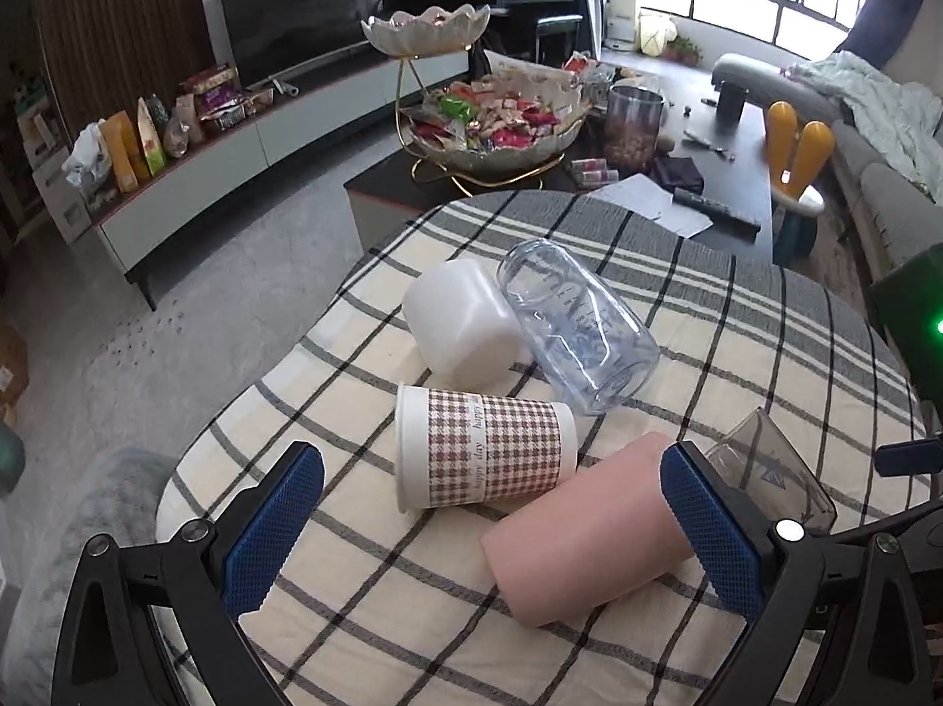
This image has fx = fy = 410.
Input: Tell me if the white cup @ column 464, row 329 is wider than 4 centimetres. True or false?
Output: true
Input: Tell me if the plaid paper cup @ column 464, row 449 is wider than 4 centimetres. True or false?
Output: true
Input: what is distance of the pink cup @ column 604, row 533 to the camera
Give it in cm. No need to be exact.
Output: Approximately 16 centimetres.
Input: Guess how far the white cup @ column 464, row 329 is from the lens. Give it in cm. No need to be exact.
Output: Somewhere near 24 centimetres.
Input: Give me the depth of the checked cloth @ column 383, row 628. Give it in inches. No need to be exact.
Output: It's roughly 7 inches from the lens.
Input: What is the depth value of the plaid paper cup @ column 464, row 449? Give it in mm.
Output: It's about 191 millimetres away.
